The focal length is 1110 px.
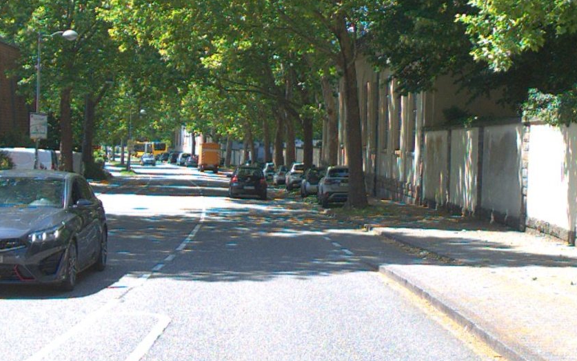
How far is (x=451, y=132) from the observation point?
123 ft

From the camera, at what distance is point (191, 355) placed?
9.20m

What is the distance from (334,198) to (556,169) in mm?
19375

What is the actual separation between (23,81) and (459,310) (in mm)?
54357

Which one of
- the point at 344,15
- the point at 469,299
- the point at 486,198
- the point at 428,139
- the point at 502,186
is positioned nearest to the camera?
the point at 469,299

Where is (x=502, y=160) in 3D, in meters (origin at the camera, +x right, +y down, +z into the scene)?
(5.71, -0.51, 29.81)

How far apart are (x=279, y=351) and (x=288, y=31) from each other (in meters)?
27.8

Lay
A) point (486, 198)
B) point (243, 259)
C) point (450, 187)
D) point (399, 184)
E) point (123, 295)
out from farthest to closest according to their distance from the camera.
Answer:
point (399, 184) → point (450, 187) → point (486, 198) → point (243, 259) → point (123, 295)

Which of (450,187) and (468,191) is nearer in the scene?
(468,191)

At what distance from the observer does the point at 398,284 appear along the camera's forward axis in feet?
50.4

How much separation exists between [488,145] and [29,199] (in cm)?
1783

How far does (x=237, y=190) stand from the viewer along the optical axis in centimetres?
5013

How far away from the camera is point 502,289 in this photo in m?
13.8

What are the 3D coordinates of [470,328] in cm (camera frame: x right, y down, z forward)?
(178, 137, 1094)

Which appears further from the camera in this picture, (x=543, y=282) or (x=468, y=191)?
(x=468, y=191)

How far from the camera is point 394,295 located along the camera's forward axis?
14.0m

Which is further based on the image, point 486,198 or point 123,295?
point 486,198

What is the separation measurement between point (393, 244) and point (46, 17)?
119 feet

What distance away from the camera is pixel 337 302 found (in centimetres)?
1320

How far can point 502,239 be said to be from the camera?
79.2 feet

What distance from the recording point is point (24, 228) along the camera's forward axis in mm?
13421

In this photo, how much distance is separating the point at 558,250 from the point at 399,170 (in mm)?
28249

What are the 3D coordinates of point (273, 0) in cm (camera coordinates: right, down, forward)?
(-48, -539, 3486)
